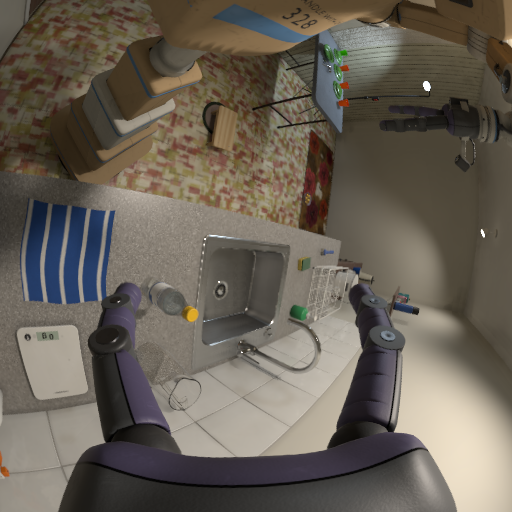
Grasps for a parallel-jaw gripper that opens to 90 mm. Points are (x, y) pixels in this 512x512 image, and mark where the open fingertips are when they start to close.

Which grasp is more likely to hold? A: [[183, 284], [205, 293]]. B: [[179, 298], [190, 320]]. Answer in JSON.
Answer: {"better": "B", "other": "misses"}

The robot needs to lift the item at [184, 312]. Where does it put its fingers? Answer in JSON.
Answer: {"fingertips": [[178, 320], [190, 300]]}

